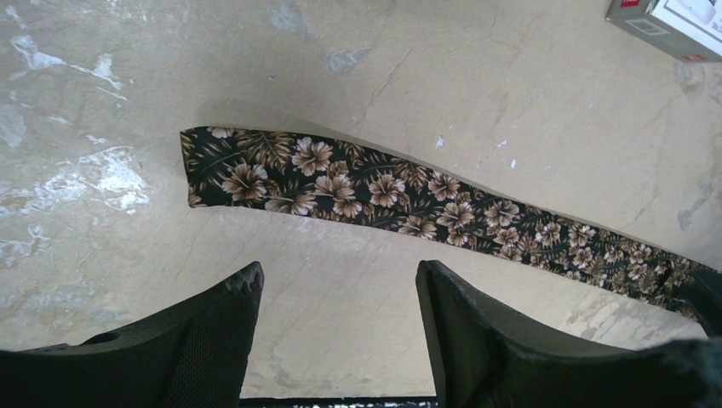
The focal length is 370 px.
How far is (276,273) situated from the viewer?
9.58 inches

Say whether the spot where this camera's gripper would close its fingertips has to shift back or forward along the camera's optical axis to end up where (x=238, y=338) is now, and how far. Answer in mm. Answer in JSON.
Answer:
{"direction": "back", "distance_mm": 32}

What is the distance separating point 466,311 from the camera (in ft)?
0.317

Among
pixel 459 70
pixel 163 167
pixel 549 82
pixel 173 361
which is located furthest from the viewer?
pixel 549 82

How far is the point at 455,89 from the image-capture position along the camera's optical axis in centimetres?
24.2

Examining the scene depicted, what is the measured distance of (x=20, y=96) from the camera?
0.165 m

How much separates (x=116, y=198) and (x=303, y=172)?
0.100 metres

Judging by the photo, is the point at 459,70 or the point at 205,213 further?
the point at 459,70

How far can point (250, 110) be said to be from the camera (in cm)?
20.2

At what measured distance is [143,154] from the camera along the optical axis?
190 mm

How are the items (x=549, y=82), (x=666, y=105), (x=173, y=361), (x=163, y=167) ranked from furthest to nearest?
(x=666, y=105), (x=549, y=82), (x=163, y=167), (x=173, y=361)

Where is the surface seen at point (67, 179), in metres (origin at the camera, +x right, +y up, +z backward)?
(-0.151, 0.014, -0.182)

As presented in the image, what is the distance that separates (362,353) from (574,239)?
0.218 meters

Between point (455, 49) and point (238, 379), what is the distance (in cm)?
21.8

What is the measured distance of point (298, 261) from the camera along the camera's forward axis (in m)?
0.246

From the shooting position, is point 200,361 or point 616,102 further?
point 616,102

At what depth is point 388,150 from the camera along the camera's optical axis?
0.790 ft

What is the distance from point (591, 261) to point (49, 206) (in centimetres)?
42.2

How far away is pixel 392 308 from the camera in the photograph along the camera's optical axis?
292 millimetres

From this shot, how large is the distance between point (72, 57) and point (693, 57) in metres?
0.423

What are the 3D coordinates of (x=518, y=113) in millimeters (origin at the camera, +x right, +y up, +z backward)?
(112, 69, -268)

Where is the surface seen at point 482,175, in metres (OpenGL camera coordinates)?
(0.087, 0.024, -0.276)

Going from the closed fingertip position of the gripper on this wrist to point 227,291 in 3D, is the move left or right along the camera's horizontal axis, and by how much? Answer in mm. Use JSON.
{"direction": "left", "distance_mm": 34}

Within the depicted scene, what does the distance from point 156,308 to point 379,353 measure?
173 millimetres

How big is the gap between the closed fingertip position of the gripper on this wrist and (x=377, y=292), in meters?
0.140

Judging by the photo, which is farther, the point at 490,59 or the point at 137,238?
the point at 490,59

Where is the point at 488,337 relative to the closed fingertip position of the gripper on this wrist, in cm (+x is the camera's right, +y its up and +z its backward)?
(3.4, -0.4, 6.8)
